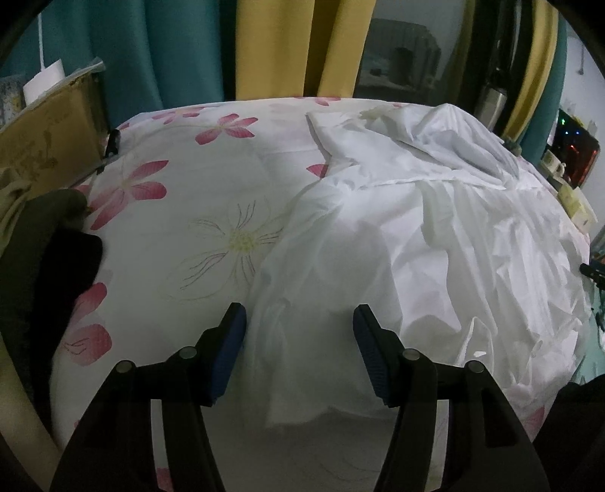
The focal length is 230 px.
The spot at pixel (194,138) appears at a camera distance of 25.6cm.
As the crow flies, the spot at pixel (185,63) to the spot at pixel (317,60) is 24.2cm.
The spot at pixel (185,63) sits 25.5cm from the camera.
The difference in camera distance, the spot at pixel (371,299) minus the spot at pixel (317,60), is -20.8cm.
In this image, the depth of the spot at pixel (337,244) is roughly 15.3cm.
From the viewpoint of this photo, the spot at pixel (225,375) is 7.8cm away.
